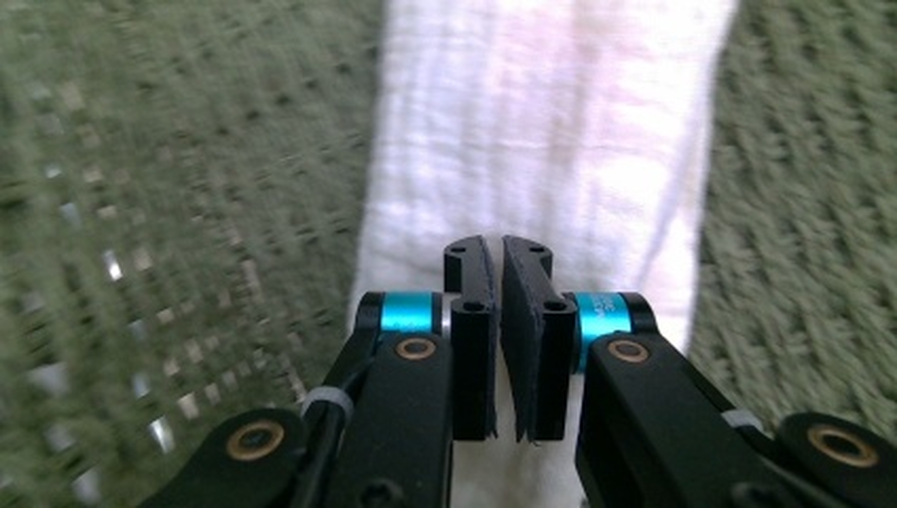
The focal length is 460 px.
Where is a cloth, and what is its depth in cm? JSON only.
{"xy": [542, 115], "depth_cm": 13.3}
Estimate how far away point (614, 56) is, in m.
0.129
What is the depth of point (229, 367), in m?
0.145
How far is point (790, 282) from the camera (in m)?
0.129
